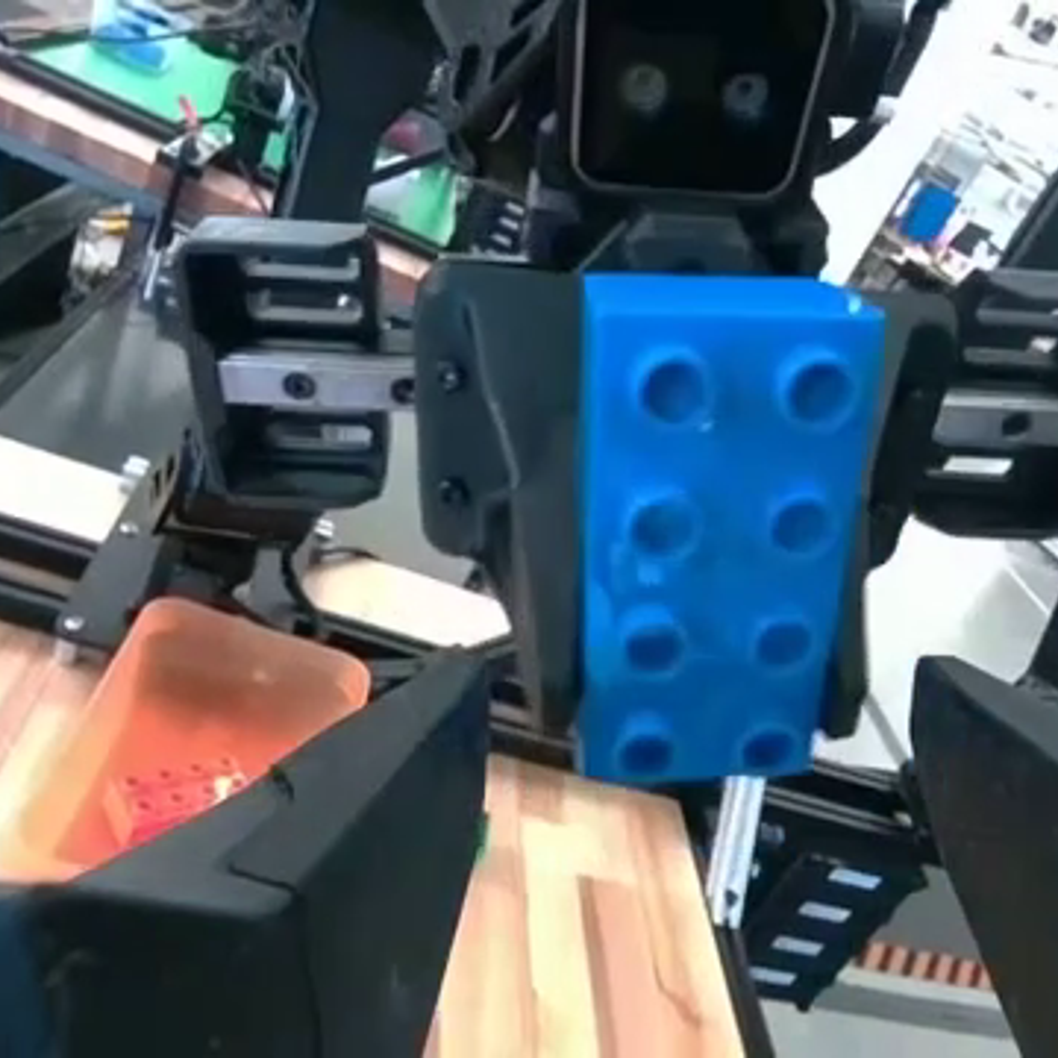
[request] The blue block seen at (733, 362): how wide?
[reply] I'd say 3.4 cm.
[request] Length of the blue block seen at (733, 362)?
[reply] 6.8 cm.
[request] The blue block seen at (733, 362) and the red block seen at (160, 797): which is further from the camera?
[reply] I'd go with the red block.
